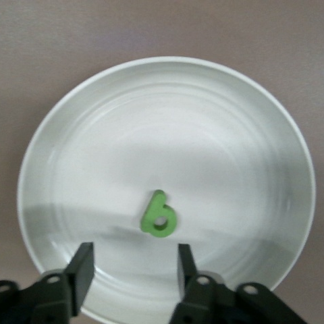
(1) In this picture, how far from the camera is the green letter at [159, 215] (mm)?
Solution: 189mm
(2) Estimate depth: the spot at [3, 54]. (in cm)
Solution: 16.8cm
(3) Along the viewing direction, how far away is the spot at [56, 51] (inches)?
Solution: 6.7in
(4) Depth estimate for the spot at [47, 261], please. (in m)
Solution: 0.183m
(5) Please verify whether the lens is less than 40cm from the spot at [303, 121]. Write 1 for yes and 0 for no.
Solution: 1
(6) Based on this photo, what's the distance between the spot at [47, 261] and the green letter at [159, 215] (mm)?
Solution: 87mm
